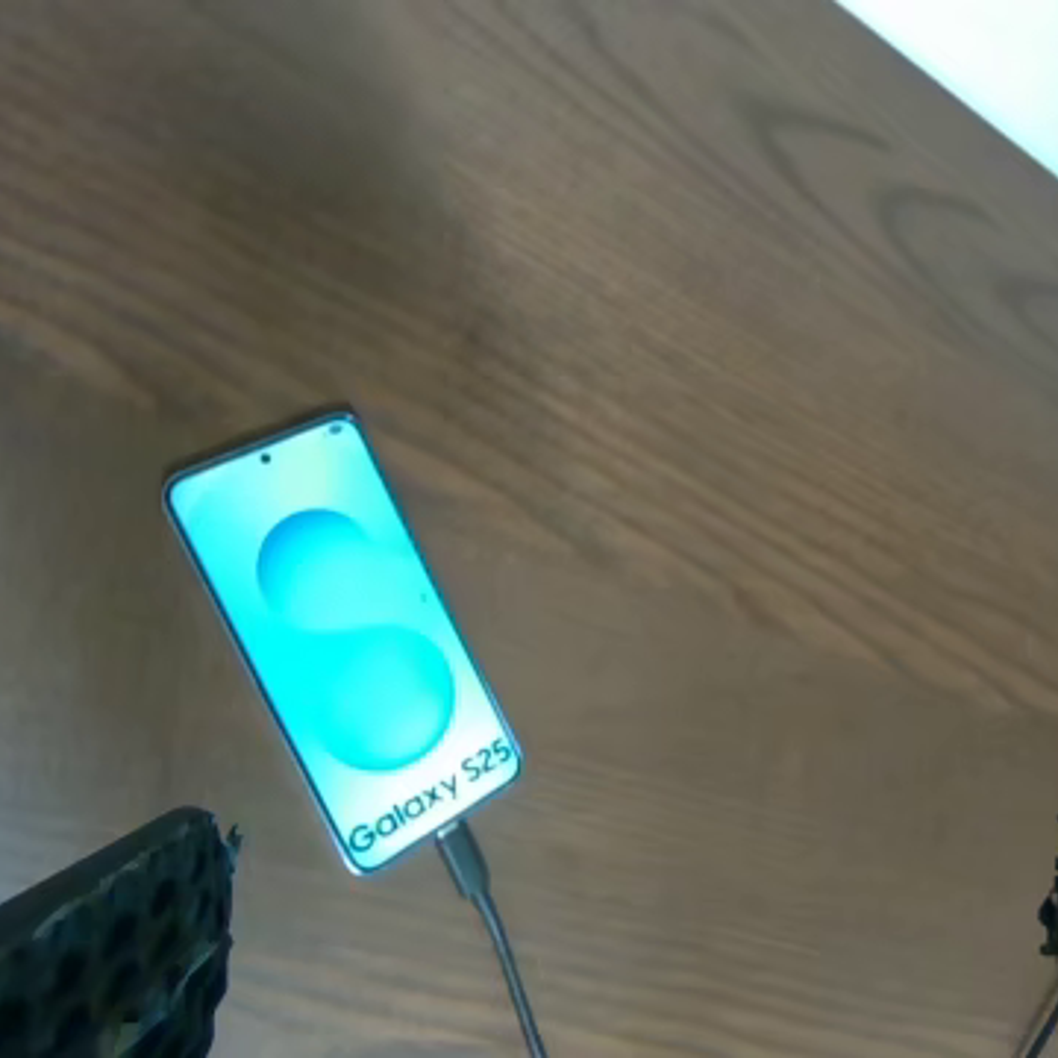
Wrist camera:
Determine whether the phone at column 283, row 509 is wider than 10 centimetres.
no
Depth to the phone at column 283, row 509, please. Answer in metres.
0.318 metres
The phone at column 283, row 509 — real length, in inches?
5.7 inches
